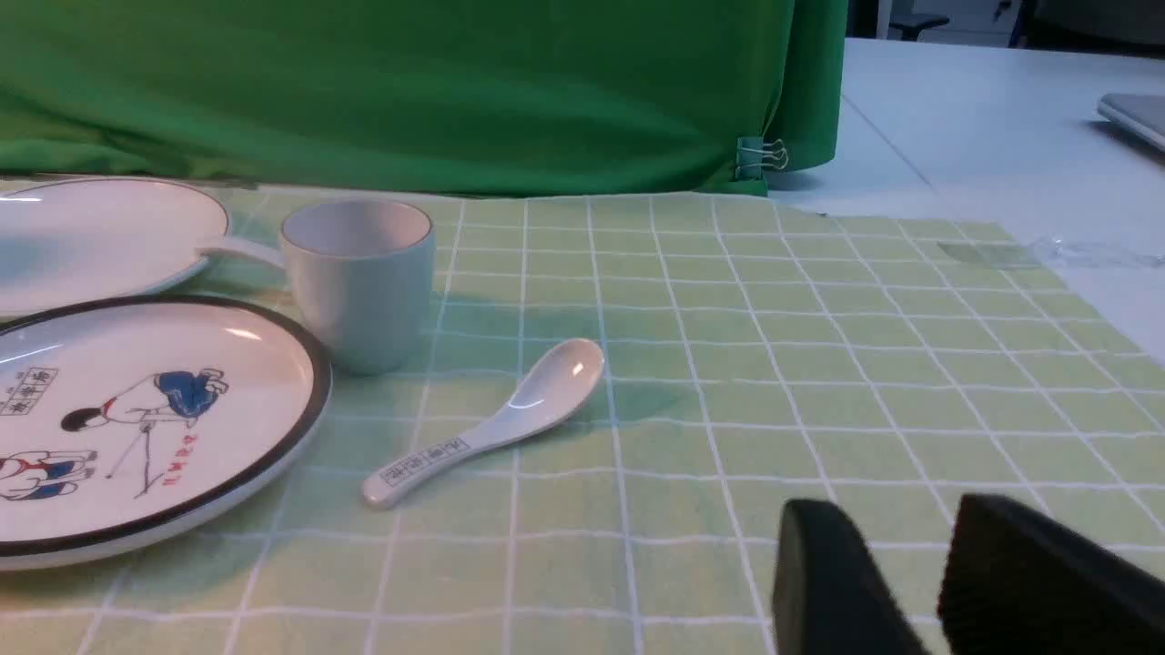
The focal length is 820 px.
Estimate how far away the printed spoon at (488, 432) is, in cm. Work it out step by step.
Actual size ≈ 13.1 cm
Edge pixels: (383, 507), (603, 353)
Apparent size = √((603 − 383)² + (507 − 353)²) = 269 px
Depth = focal length × actual size / apparent size = 820 × 13.1 / 269 = 39.9 cm
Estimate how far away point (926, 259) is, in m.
0.58
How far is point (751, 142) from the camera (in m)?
0.65
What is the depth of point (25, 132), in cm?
61.8
